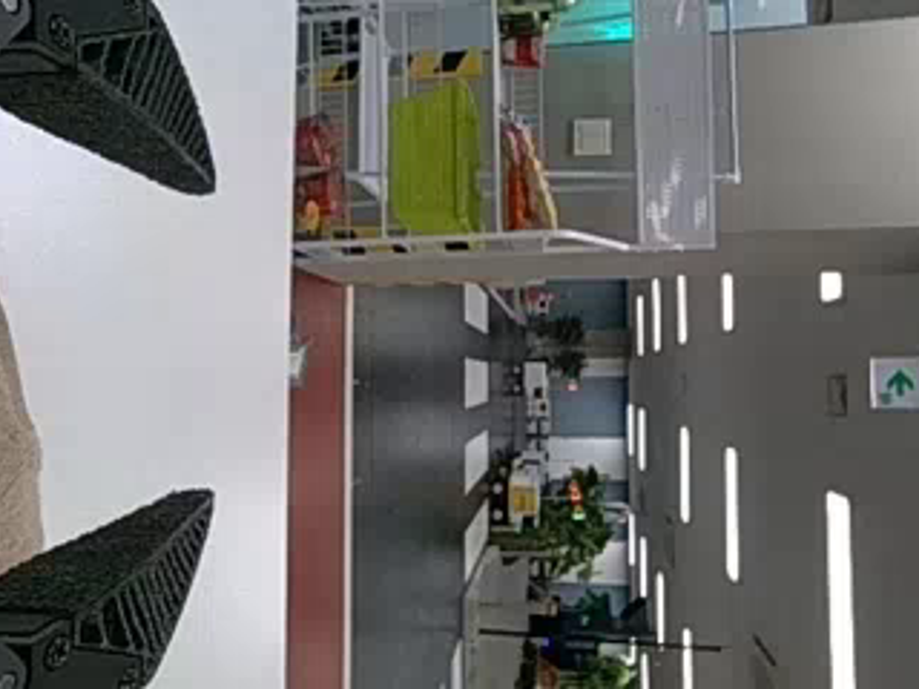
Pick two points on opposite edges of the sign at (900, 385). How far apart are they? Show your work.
Real span ≈ 22.9 cm
Edges: (900, 357), (900, 409)
Apparent span = 409 - 357 = 52 px
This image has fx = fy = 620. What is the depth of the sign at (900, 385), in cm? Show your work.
Depth = focal length × real span / apparent span = 620 × 22.9 / 52 = 273.0 cm
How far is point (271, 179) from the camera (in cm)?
57.4
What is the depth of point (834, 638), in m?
3.73
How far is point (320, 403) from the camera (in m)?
2.86
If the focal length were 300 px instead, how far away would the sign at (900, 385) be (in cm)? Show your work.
Depth = focal length × real span / apparent span = 300 × 22.9 / 52 = 132.1 cm
